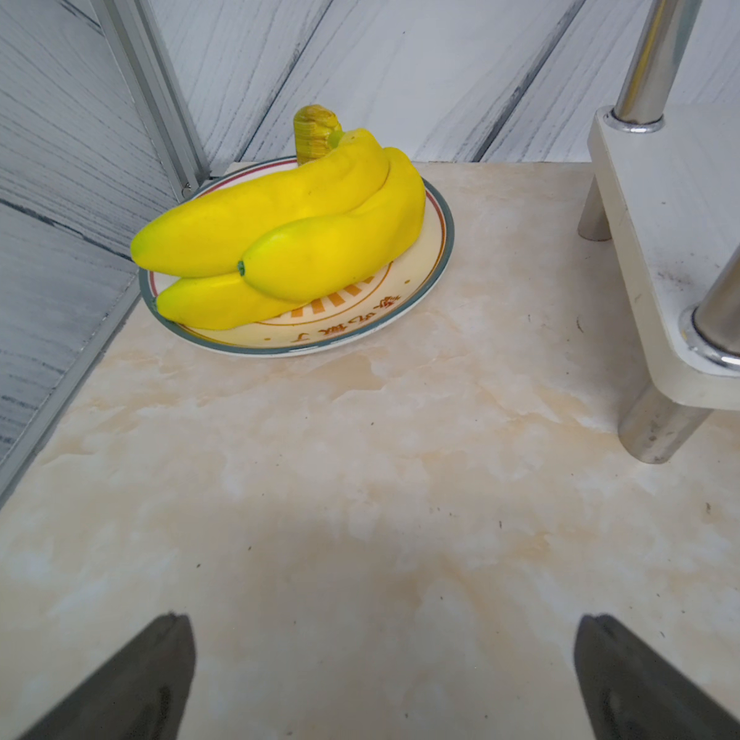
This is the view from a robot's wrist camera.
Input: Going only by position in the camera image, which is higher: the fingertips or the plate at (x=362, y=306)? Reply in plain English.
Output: The plate at (x=362, y=306) is higher in the camera image.
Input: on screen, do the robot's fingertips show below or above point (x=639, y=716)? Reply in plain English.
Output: In the picture, the robot's fingertips are above point (x=639, y=716).
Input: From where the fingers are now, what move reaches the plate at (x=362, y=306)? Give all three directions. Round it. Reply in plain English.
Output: 0 cm left, 2 cm up and 17 cm forward, relative to the hand.
